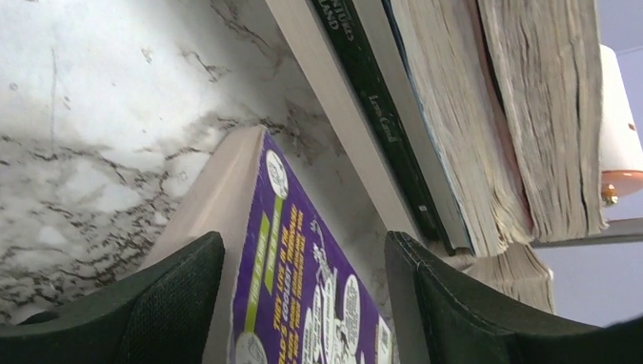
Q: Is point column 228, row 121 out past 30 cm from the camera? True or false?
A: False
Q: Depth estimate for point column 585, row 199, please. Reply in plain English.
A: Roughly 18.2 cm.
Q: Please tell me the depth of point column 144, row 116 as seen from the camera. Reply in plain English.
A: 16.3 cm.
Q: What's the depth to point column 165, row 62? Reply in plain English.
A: Close to 17.7 cm.
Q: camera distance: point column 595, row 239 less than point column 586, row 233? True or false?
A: False
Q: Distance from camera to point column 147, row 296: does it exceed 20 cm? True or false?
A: False
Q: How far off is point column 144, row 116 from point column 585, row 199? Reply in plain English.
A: Around 19.1 cm.
